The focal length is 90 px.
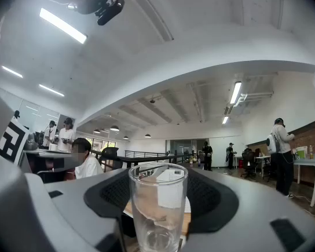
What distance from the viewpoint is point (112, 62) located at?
7.816 ft

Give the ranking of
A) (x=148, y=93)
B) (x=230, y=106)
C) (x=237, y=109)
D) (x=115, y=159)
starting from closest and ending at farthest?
(x=115, y=159) → (x=148, y=93) → (x=230, y=106) → (x=237, y=109)

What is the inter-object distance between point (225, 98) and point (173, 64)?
3739mm

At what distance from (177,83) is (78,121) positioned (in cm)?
557.5

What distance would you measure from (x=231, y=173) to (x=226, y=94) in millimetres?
4037

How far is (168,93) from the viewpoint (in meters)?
3.946

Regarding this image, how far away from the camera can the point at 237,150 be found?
4574mm

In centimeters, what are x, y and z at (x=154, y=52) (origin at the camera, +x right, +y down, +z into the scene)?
(-8.1, -176.3, 174.8)

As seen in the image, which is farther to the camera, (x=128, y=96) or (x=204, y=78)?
(x=128, y=96)

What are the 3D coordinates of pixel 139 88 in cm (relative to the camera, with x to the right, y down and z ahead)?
(-33.2, -69.5, 156.1)

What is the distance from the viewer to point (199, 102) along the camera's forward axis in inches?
157.32

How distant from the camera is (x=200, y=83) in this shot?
2.950 m

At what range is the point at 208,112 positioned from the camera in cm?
506.7

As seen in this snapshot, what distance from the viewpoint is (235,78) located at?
2.258m

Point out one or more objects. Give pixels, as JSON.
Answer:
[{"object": "cup", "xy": [158, 223]}]

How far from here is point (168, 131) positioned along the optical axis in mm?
7346

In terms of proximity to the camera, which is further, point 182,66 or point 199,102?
point 199,102

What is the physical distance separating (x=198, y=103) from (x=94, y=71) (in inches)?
187.07
